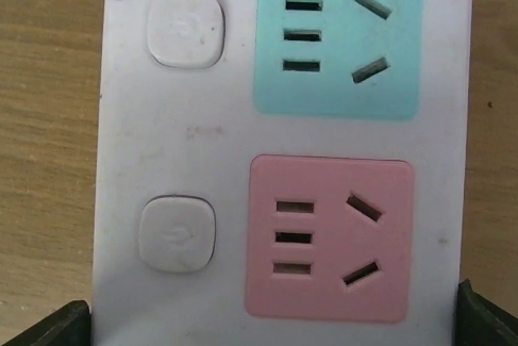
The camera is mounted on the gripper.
1. If a horizontal line sweeps up the photo from its bottom edge, which would it touch first, the pink outlet at pixel (x=330, y=248) or the blue-green outlet at pixel (x=339, y=21)? Return JSON.
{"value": "the pink outlet"}
2. The blue-green outlet at pixel (x=339, y=21) gets reached by a sideways scan starting at the image centre if the scan goes which way, left or right? Return JSON.
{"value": "right"}
